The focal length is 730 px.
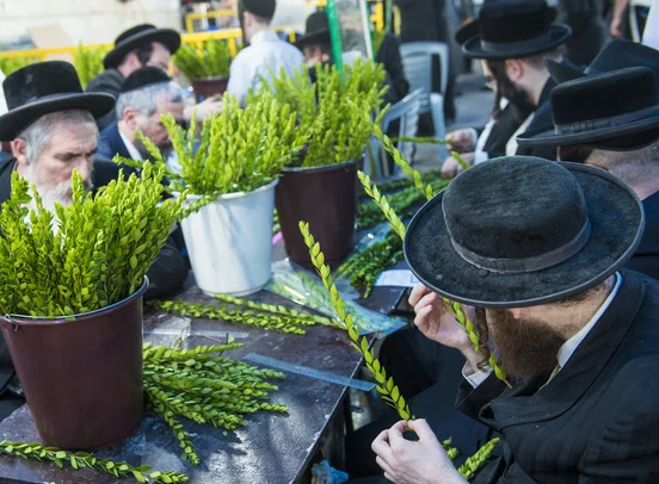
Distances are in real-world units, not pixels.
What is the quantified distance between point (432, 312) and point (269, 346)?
0.48 m

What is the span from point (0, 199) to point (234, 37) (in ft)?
19.4

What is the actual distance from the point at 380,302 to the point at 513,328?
784 millimetres

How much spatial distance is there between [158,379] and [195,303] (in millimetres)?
539

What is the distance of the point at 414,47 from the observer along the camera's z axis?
26.6 feet

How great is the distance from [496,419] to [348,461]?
1.03 m

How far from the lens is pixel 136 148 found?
3.87 meters

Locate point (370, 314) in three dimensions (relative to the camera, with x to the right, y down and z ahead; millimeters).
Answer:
(123, 217, 2183)

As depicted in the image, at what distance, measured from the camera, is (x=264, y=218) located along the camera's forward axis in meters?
2.23

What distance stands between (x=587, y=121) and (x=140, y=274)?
4.59ft

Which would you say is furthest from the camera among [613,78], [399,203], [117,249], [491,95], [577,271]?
[491,95]

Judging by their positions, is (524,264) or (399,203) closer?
(524,264)

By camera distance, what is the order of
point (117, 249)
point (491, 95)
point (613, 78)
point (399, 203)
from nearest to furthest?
1. point (117, 249)
2. point (613, 78)
3. point (399, 203)
4. point (491, 95)

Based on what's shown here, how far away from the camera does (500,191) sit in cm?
137

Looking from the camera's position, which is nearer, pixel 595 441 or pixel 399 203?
pixel 595 441

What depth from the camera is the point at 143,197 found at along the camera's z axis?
5.33ft

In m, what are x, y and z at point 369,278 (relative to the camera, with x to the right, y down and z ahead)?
(0.13, 0.12, 2.37)

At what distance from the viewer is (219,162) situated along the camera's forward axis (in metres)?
2.11

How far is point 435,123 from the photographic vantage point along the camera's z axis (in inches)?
274

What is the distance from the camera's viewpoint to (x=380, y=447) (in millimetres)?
1621

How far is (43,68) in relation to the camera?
266 centimetres

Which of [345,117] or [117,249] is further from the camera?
[345,117]

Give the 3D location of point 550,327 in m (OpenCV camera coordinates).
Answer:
(0.45, 0.17, 1.48)
